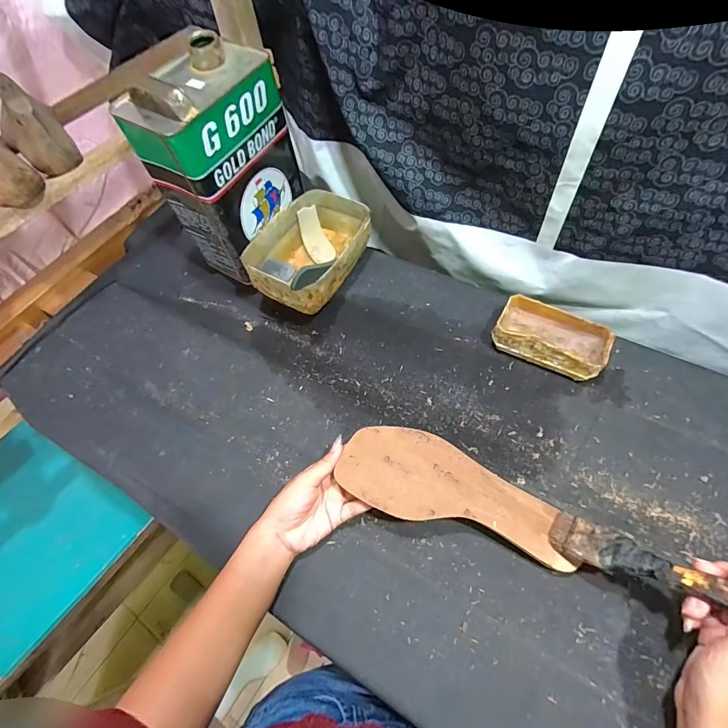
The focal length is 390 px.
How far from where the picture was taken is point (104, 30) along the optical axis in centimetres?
71.7

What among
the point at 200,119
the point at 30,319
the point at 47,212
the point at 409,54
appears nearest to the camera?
the point at 200,119

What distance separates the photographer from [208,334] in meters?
0.557

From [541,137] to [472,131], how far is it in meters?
0.098

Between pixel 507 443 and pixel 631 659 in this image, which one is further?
pixel 507 443

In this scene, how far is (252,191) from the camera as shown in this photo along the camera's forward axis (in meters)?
0.508

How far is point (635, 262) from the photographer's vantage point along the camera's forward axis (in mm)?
612

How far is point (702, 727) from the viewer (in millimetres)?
255

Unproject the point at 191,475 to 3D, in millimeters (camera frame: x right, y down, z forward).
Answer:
(-198, 128, 448)

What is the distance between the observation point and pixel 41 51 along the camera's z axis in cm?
82.0

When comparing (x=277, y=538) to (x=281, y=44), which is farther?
(x=281, y=44)

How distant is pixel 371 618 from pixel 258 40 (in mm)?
856

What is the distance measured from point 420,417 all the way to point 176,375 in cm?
32.4

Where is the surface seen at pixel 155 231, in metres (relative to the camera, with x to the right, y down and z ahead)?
(-0.355, -0.226, 0.666)

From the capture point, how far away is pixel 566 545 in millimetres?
351

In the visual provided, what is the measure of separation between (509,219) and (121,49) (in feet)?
2.564

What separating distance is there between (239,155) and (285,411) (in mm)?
311

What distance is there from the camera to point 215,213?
480 mm

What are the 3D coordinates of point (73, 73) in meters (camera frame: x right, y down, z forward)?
(-0.642, -0.643, 0.867)

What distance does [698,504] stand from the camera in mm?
418

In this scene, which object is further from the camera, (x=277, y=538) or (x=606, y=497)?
(x=606, y=497)

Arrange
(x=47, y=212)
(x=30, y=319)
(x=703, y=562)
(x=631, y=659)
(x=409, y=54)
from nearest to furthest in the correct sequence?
(x=703, y=562) → (x=631, y=659) → (x=409, y=54) → (x=30, y=319) → (x=47, y=212)

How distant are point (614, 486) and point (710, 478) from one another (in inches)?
3.78
